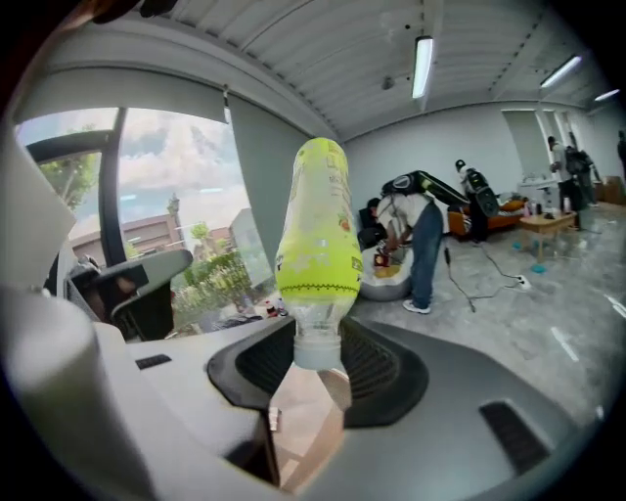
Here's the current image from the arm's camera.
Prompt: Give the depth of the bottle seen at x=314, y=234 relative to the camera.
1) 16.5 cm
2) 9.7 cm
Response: 2)

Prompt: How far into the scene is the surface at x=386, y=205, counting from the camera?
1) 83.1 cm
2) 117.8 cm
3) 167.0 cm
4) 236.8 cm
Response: 2)

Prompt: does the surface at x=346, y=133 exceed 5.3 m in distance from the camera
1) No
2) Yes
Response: 1)

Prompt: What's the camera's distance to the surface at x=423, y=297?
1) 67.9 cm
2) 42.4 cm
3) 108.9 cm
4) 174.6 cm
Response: 3)

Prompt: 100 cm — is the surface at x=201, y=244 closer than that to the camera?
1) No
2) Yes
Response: 2)

